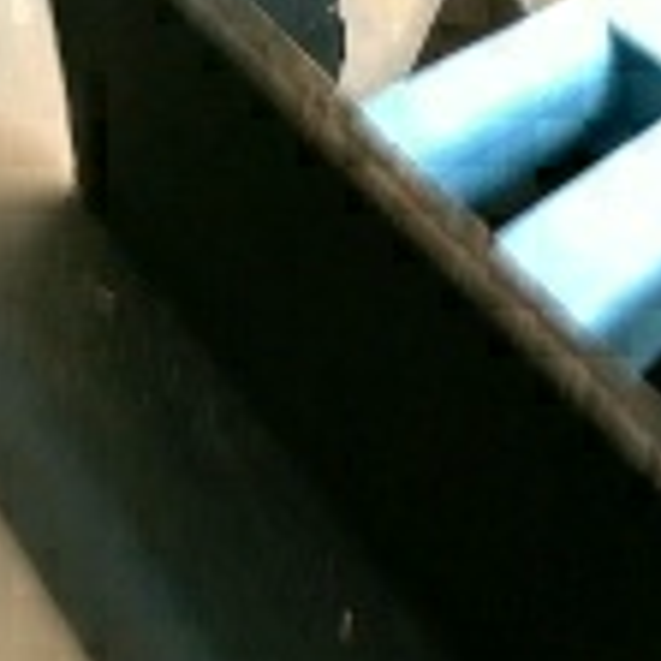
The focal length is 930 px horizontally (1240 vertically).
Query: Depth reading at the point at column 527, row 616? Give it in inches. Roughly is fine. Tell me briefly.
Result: 4 inches or so.
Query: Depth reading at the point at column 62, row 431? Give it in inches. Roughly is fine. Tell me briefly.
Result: 4 inches or so.
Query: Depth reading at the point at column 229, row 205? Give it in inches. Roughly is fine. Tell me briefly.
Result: 5 inches or so.
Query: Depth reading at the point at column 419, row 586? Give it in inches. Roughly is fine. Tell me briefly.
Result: 5 inches or so.
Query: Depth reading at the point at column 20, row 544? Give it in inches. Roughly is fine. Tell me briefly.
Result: 3 inches or so.
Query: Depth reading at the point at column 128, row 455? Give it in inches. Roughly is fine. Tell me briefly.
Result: 4 inches or so.
